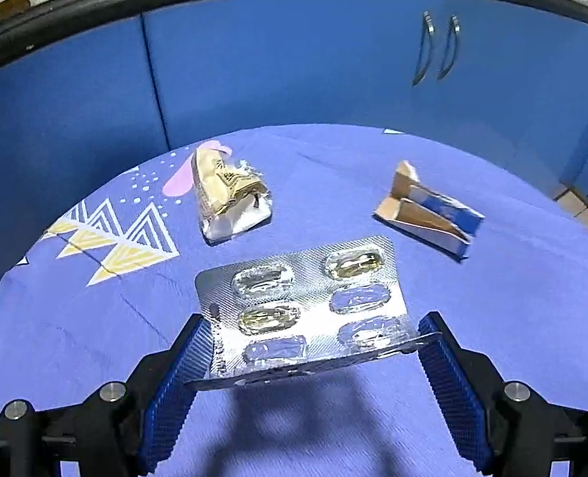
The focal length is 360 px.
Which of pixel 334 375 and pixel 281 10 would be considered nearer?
pixel 334 375

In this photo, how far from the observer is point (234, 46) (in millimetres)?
330

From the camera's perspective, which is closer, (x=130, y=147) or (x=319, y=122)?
(x=130, y=147)

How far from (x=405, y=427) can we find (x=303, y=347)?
0.107m

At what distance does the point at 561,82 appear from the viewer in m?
0.617

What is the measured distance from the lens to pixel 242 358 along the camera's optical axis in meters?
0.119

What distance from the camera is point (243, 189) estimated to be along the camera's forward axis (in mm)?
269

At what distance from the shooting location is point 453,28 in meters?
0.419

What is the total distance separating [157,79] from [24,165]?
0.569 ft

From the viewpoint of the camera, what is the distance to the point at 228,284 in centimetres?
12.8

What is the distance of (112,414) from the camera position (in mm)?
66

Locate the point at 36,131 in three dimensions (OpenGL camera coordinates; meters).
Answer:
(-0.265, 0.106, -0.288)

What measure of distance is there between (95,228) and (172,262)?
8.6cm

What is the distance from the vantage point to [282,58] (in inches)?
14.22

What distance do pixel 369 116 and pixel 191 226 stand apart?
0.314 meters

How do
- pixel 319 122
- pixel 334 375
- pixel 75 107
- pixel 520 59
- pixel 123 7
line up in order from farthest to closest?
pixel 520 59 > pixel 319 122 > pixel 75 107 > pixel 123 7 > pixel 334 375

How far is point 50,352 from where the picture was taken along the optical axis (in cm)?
20.0

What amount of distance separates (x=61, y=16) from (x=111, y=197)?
0.595ft

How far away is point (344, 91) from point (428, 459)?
0.406 m

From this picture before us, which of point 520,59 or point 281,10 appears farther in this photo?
point 520,59

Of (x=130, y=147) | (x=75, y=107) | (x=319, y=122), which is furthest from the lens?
(x=319, y=122)

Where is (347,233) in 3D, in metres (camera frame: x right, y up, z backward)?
(0.041, 0.004, -0.277)

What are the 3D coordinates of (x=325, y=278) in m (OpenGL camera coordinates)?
(0.011, -0.014, -0.128)
